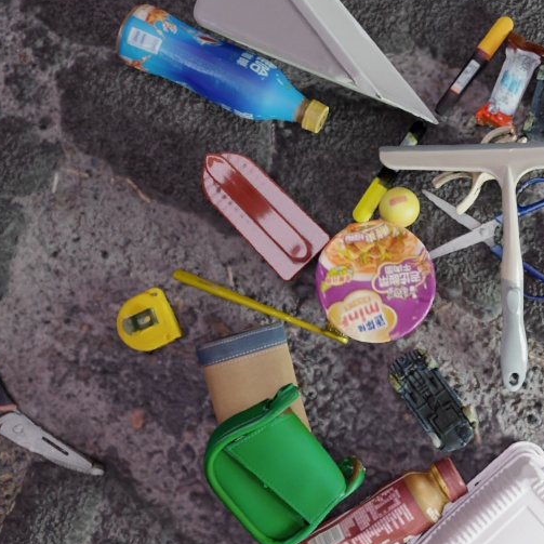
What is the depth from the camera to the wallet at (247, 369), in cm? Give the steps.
Edges: (281, 323), (309, 430)
True span across the line of sight ≈ 10.9 cm
Span in the image = √((309 - 281)² + (430 - 323)²) = 111 px
Focal length ≈ 990 px
Distance from the camera = focal length × true span / span in the image = 990 × 10.9 / 111 = 97.2 cm
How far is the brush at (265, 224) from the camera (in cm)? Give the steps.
Edges: (205, 156), (310, 261)
True span across the line of sight ≈ 14.6 cm
Span in the image = √((310 - 205)² + (261 - 156)²) = 148 px
Distance from the camera = focal length × true span / span in the image = 990 × 14.6 / 148 = 97.7 cm
